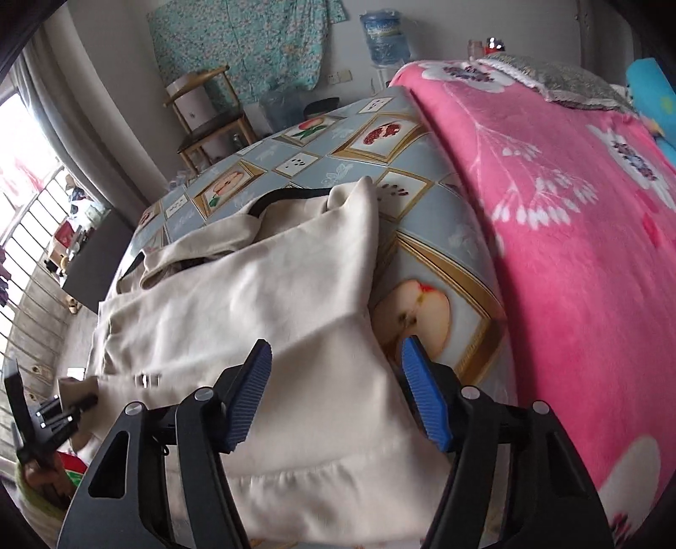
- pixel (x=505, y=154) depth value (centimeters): 23.3
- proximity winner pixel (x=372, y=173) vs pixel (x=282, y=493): pixel (x=282, y=493)
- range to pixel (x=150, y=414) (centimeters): 6.3
